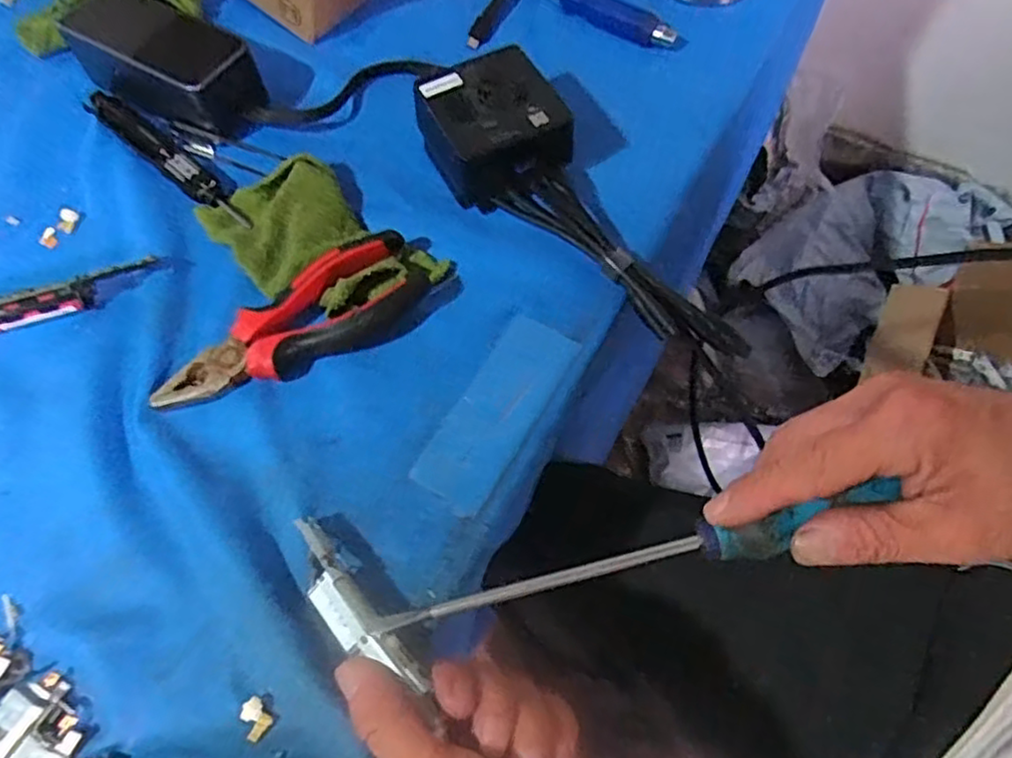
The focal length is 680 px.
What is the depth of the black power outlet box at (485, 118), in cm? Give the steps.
Endpoints: (417, 80), (493, 208)
Real size ≈ 9.3 cm
Size in the image = sqrt((493 - 417)^2 + (208 - 80)^2) = 149 px
Distance = focal length * real size / size in the image = 680 * 9.3 / 149 = 42.4 cm
